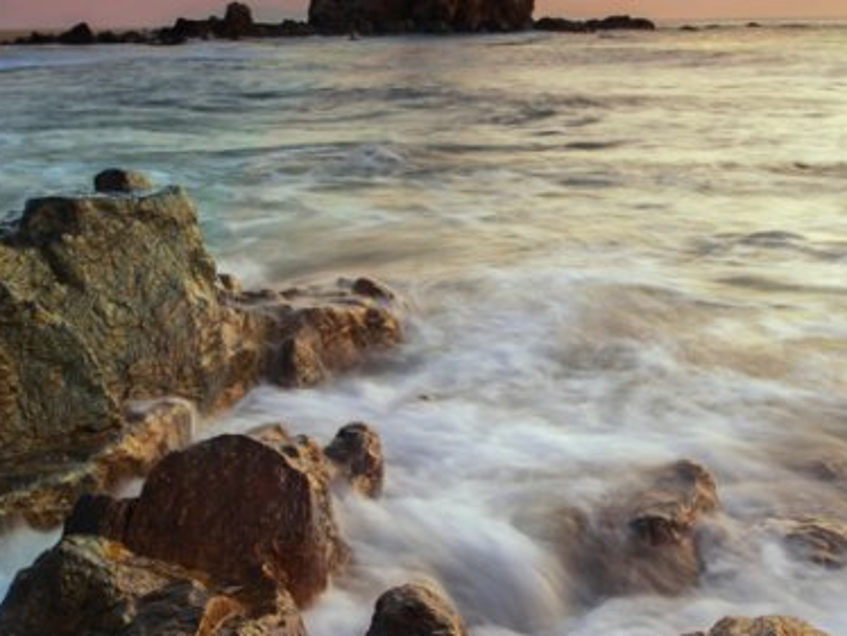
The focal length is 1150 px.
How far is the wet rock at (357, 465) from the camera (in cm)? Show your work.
Opposite edges: (363, 422), (363, 496)
Actual size ≈ 33.1 cm
Size in the image = 496 − 422 = 74 px
Depth = focal length × actual size ÷ size in the image = 1150 × 33.1 ÷ 74 = 514.4 cm
